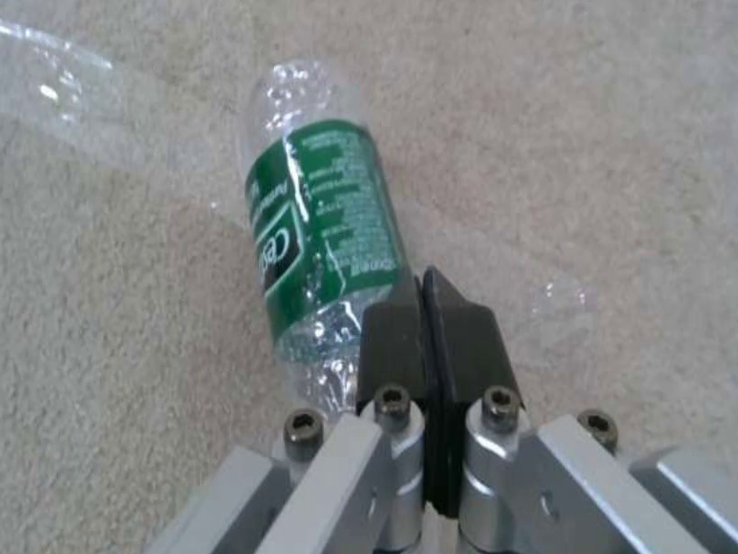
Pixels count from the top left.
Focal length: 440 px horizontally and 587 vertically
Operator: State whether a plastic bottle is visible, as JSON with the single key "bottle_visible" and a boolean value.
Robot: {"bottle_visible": true}
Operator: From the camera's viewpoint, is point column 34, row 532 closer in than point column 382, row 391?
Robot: no
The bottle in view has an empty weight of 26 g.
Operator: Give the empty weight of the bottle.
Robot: 26 g
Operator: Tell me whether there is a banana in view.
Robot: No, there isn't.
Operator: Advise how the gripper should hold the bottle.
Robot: Grip gently around its middle; it can crush.
